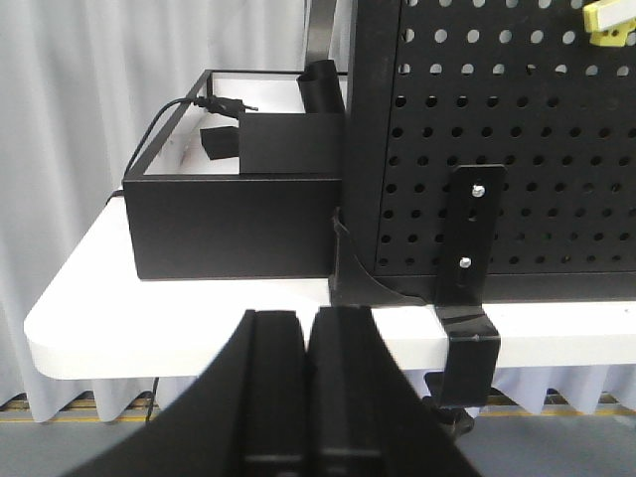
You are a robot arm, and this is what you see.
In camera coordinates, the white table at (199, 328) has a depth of 29 cm.
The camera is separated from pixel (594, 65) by 25 cm.
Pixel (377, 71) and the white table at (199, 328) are 18 cm apart.
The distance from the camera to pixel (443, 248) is 29 cm.
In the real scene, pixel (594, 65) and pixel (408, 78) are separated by 9 cm, point to point.
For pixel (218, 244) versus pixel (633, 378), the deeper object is pixel (633, 378).
